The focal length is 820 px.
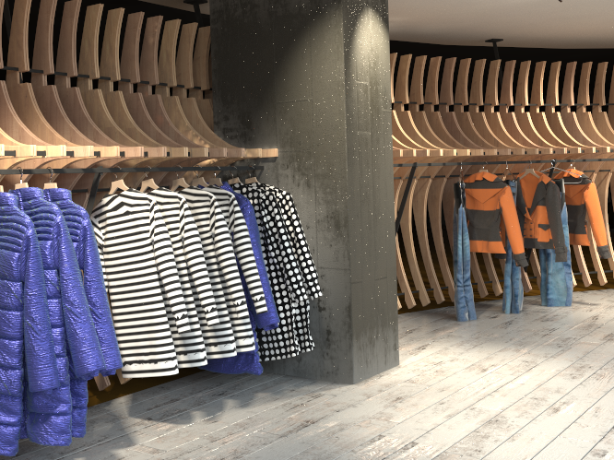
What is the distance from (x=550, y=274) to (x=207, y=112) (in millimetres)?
3984

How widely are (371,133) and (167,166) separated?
139cm

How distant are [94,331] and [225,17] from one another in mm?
2804

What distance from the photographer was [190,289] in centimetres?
457

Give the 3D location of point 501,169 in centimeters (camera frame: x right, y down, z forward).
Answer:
(203, -64, 862)

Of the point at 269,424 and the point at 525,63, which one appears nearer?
the point at 269,424

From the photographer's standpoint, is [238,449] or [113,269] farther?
[113,269]

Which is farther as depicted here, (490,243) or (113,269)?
(490,243)

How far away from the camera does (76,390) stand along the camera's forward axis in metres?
4.01

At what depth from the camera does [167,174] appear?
18.4ft

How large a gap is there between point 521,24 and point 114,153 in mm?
5106

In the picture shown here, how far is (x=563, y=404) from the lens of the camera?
484 centimetres

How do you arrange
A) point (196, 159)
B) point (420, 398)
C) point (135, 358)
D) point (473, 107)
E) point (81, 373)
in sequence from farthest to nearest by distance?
point (473, 107), point (196, 159), point (420, 398), point (135, 358), point (81, 373)

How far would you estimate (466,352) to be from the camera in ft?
20.5

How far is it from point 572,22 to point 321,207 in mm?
4101

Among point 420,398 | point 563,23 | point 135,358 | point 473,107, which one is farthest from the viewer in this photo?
point 473,107

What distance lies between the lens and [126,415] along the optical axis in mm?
4772

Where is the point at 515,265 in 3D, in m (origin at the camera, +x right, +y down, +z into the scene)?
(1.90, 0.32, 7.60)

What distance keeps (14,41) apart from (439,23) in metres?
4.36

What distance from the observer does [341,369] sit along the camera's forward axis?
5416 millimetres

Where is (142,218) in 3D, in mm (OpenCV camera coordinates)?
(-890, -65, 4383)

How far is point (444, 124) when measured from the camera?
27.6 feet

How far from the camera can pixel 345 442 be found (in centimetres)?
423
